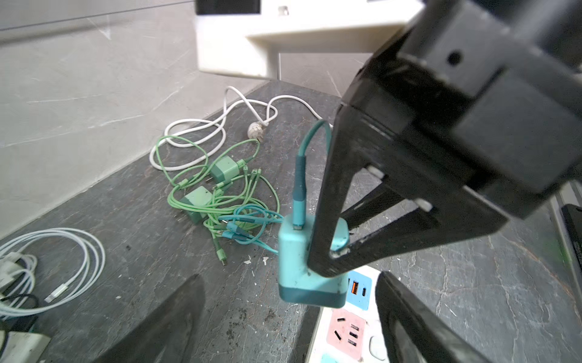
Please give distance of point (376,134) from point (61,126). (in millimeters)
500 millimeters.
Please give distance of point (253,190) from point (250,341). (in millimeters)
194 millimeters.
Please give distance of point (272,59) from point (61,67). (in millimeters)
435 millimeters.
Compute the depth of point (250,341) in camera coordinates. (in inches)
8.8 inches.
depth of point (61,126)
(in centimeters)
34.1 centimeters.
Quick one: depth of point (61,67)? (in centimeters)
31.9 centimeters.
